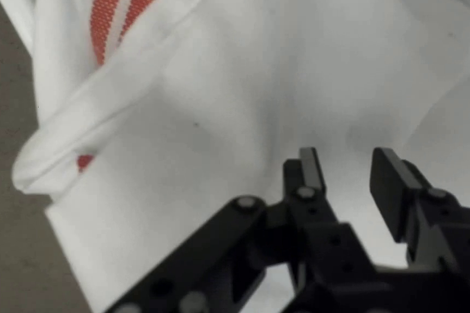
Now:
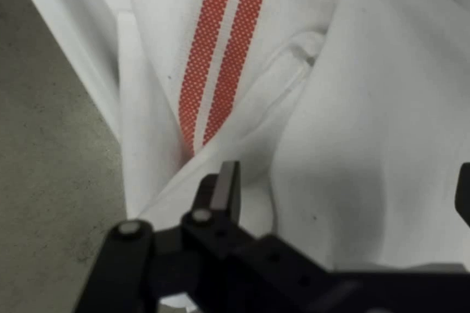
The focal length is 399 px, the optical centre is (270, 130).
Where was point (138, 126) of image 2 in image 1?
[51, 44]
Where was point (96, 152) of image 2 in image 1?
hidden
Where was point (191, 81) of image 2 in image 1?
[103, 1]
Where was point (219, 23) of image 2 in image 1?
out of view
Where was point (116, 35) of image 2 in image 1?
out of view
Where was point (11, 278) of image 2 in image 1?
out of view
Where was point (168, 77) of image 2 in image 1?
out of view
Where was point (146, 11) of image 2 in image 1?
out of view
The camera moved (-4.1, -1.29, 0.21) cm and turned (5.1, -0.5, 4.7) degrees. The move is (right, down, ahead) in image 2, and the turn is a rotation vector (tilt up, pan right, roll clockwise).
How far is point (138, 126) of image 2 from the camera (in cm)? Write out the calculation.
Match in image 1: (51, 44)
Lens distortion: small
Without the rotation = (51, 44) rotated by (-5.1, 0.5, -4.7) degrees = (54, 98)
Shift in x = 54 - 138 = -84 px
Pixels from centre = 54 - 270 = -216 px
Depth = (focal length * move right - pixels from centre * move ahead) / shift = (399 * (-4.1) - (-216) * 0.21) / (-84) = (-1635.9 - (-45.36)) / (-84) = -1590.54 / (-84) = 18.9 cm
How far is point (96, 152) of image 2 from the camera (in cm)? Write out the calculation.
Match in image 1: hidden, so can't triangulate
Depth by eye: about 98.1 cm
